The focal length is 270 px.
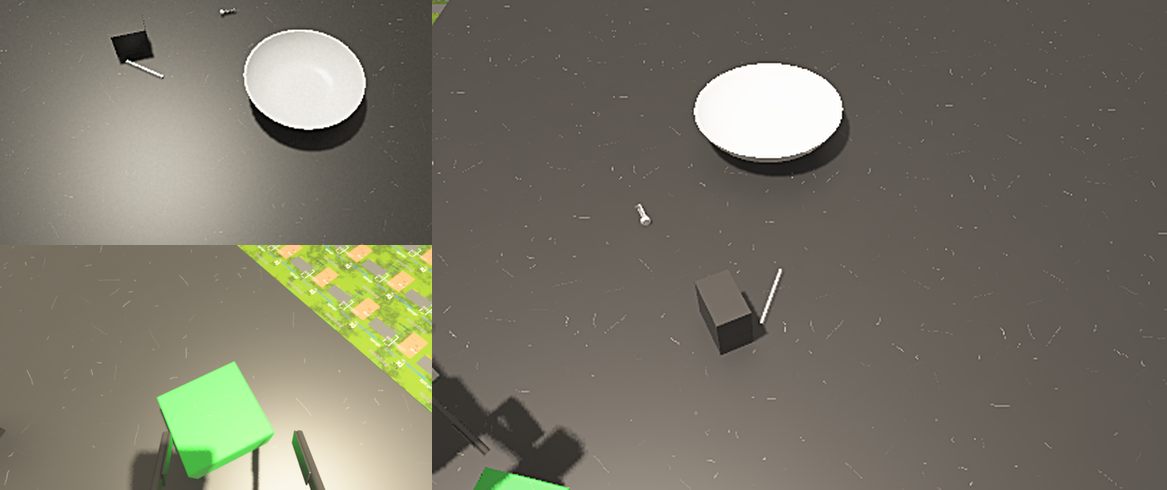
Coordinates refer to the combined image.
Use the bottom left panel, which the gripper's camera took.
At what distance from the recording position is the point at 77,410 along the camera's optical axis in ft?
0.888

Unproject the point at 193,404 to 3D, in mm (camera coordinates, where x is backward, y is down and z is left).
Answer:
(-210, 30, 17)

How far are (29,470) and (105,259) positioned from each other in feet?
0.864

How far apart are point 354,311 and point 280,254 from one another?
1.511 feet

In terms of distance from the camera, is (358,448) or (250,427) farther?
(358,448)

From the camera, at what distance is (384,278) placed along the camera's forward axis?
1.235 m

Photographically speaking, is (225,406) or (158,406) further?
(158,406)

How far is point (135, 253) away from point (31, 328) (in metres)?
0.158

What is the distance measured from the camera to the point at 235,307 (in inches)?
12.19

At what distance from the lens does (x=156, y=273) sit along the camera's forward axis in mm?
339

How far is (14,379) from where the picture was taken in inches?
11.44

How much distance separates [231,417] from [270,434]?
32mm

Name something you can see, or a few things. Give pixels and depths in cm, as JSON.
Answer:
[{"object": "box", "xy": [215, 420], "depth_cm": 20.4}]

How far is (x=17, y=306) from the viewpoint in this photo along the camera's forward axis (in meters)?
0.332

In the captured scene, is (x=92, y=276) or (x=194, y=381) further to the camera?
(x=92, y=276)

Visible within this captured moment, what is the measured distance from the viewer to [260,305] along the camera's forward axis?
1.012 feet

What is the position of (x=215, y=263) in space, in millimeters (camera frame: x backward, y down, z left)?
(-339, -132, 0)

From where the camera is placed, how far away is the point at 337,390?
26.1cm
